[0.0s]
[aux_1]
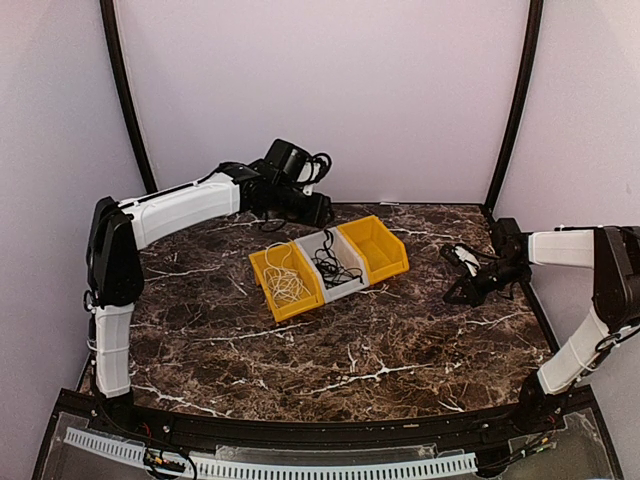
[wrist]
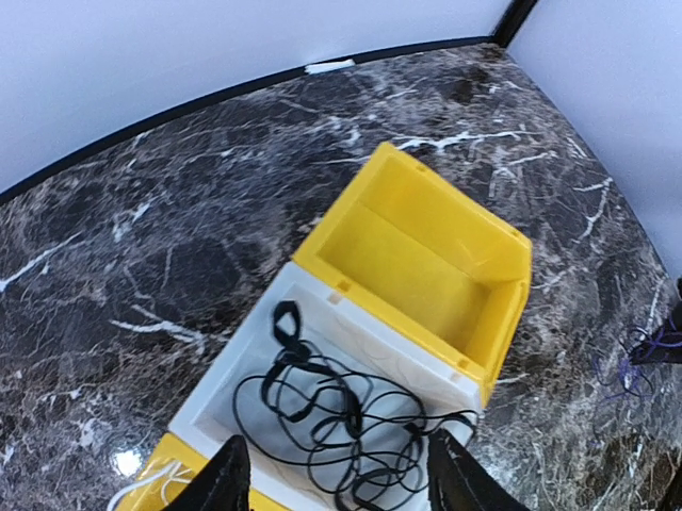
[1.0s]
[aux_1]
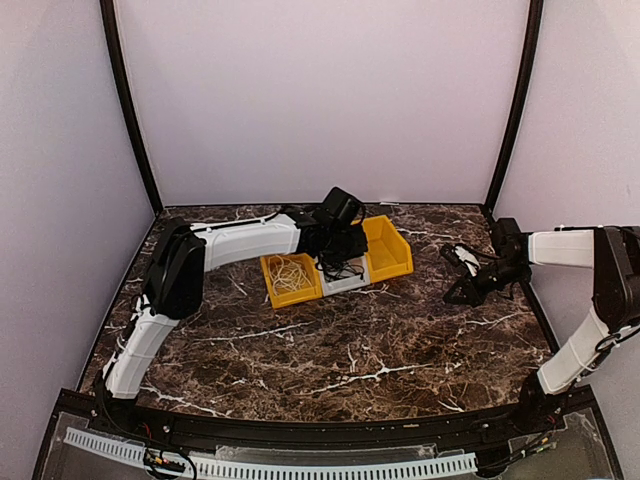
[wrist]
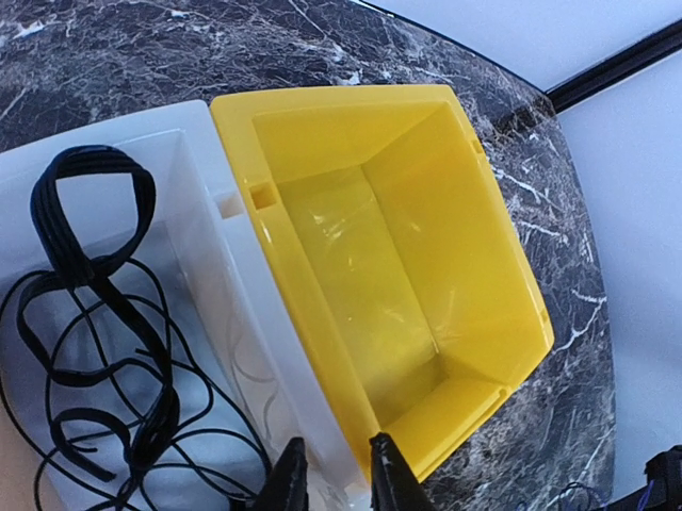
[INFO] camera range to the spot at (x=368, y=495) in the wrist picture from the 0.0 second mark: 23.8 cm
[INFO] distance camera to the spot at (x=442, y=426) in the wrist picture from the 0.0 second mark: 23.8 cm
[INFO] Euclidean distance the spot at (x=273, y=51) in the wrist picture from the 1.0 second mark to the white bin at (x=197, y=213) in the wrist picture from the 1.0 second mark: 15.8 cm
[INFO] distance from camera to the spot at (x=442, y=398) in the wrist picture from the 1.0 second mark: 18.5 cm
